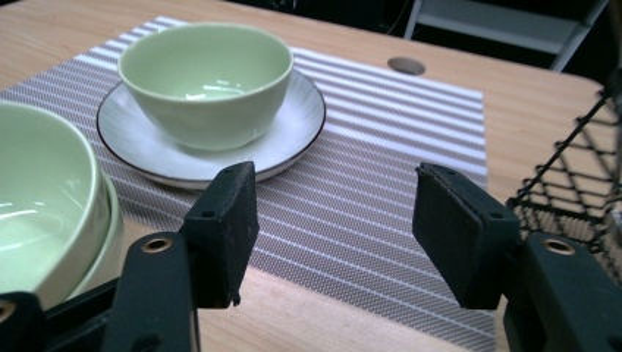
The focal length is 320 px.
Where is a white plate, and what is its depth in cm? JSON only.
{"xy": [182, 167], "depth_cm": 24.1}
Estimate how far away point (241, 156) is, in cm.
25.5
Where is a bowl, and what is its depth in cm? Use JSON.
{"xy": [206, 71], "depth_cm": 28.2}
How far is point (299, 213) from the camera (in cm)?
23.0
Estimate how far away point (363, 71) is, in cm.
38.9
